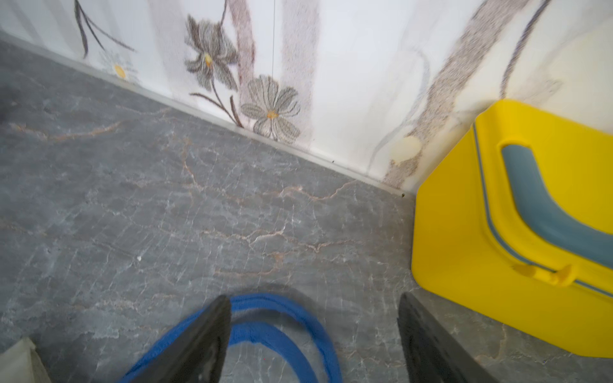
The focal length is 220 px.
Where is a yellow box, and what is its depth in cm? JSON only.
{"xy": [514, 234], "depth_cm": 14.5}
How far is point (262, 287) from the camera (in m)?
0.230
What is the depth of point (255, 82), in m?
0.307
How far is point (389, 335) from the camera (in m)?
0.225
